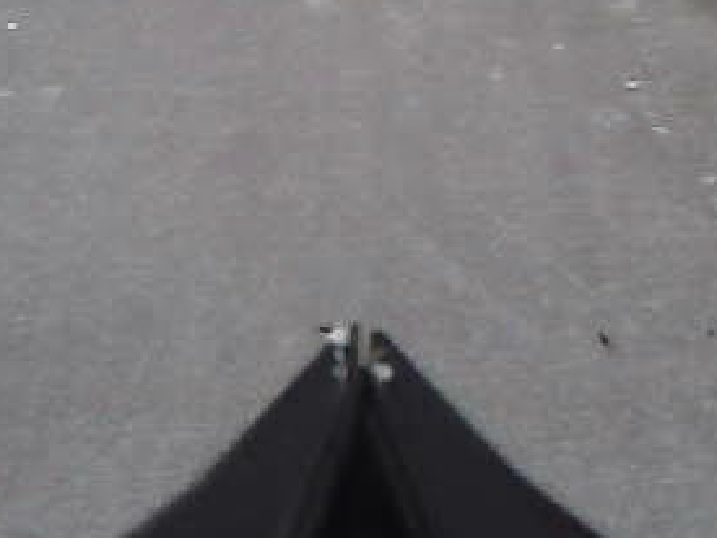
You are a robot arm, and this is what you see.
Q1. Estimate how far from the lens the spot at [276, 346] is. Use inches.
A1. 11.9 in

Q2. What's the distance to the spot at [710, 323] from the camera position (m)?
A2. 0.311 m

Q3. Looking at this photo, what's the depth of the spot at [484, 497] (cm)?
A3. 9.6 cm

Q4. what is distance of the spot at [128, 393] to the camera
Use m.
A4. 0.291 m

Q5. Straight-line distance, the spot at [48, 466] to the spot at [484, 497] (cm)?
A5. 19.7 cm

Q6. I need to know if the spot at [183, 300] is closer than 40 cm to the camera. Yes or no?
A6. Yes

